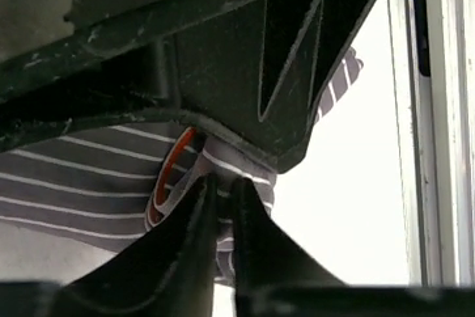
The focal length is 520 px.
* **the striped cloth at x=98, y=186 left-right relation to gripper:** left
